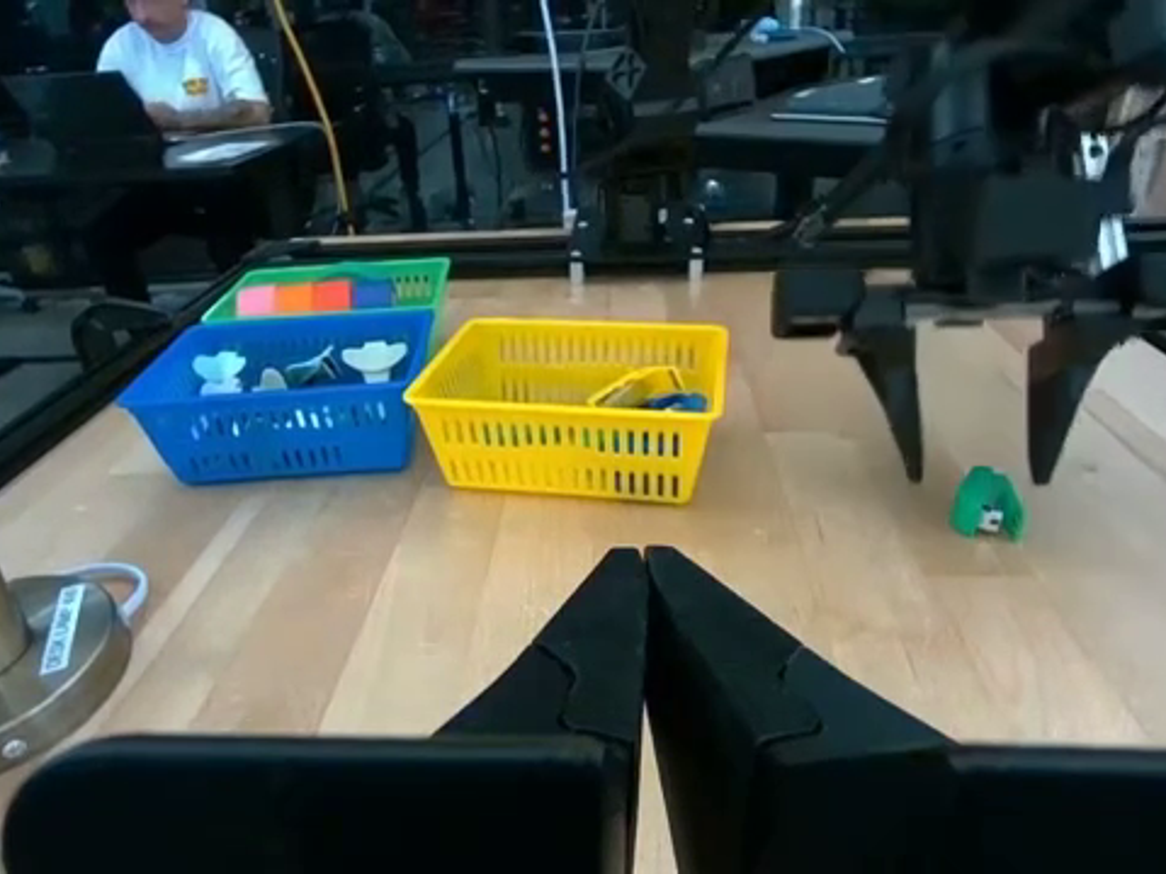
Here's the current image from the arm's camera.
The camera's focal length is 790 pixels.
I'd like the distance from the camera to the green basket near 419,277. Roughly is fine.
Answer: 59 centimeters
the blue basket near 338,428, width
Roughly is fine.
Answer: 14 centimeters
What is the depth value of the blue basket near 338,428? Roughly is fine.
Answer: 41 centimeters
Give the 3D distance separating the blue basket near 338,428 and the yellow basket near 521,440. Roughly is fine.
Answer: 10 centimeters
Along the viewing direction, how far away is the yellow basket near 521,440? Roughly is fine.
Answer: 38 centimeters
